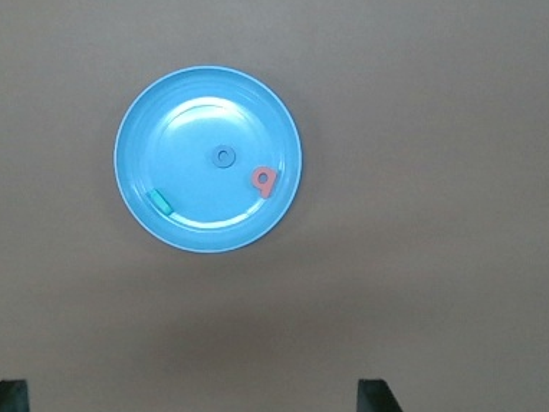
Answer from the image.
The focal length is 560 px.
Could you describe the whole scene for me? A round blue plate rests on a plain grey-brown surface, with a few small items on it: a pinkish piece shaped like a 9 or a letter, a small green piece and a blue ring-like shape near the middle. The rest of the surface is bare apart from soft shadows. Two dark gripper tips show at the bottom edge.
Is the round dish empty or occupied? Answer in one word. Occupied
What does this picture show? It shows a blue plate holding a few small colourful pieces on a plain grey-brown surface, seen from above.
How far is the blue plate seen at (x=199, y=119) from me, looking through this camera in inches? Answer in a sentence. It's 23.3 inches away.
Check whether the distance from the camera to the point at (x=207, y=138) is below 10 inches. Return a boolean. false
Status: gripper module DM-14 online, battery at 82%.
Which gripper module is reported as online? Module DM-14
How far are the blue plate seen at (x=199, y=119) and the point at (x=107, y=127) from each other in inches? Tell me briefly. About 4.0 inches apart.
